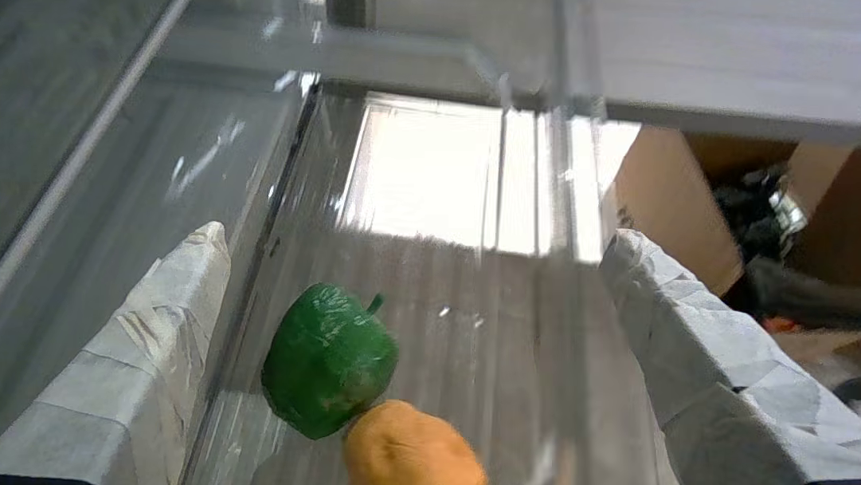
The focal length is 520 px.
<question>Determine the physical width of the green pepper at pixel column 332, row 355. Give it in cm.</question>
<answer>8.0 cm, roughly.</answer>
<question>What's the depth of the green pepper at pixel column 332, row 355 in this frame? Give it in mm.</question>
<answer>Roughly 322 mm from the viewpoint.</answer>
